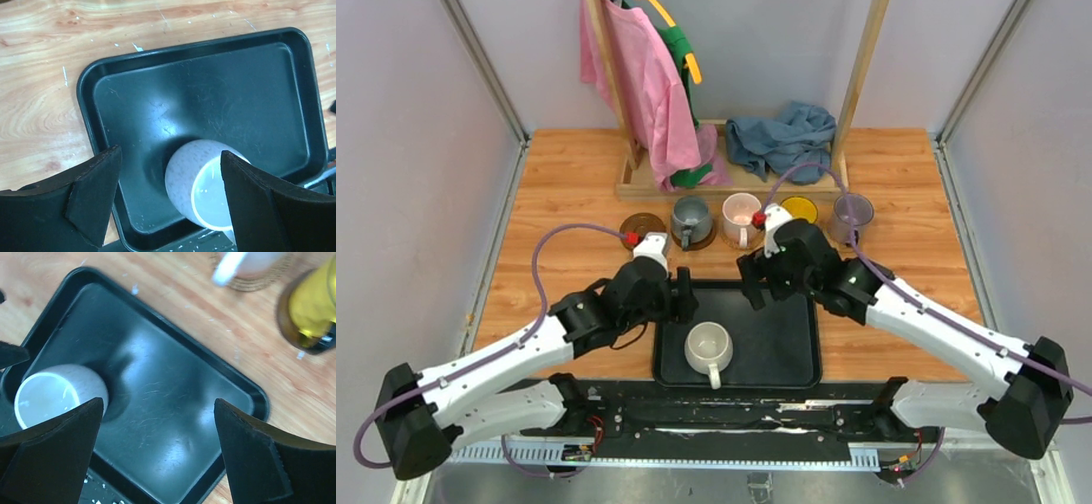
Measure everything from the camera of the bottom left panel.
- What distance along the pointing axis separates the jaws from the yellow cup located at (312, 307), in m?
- Roughly 0.12 m
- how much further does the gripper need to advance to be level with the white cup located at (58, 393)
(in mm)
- Roughly 76 mm
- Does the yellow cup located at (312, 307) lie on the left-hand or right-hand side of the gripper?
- Right
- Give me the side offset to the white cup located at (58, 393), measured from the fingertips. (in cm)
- Left: 14 cm
